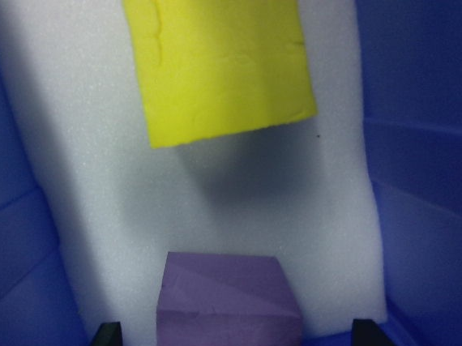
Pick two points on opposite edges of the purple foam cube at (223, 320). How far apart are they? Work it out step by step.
Physical size ≈ 5.9 cm
Opposite edges: (156, 320), (302, 320)
Size in pixels = 302 - 156 = 146 px
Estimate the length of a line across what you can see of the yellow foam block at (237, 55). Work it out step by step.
Physical size ≈ 5.6 cm
Opposite edges: (136, 75), (304, 43)
Size in pixels = sqrt((304 - 136)^2 + (75 - 43)^2) = 171 px
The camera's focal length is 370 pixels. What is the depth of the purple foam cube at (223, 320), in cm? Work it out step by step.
Depth = focal length * physical size / size in pixels = 370 * 5.9 / 146 = 15.0 cm
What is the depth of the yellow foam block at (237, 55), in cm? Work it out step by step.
Depth = focal length * physical size / size in pixels = 370 * 5.6 / 171 = 12.1 cm
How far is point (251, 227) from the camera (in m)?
0.199
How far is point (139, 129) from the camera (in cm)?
18.8
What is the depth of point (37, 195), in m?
0.189
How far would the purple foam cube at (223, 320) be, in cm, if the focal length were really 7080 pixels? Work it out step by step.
Depth = focal length * physical size / size in pixels = 7080 * 5.9 / 146 = 286.1 cm
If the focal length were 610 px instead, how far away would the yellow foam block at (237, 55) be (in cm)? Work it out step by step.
Depth = focal length * physical size / size in pixels = 610 * 5.6 / 171 = 20.0 cm
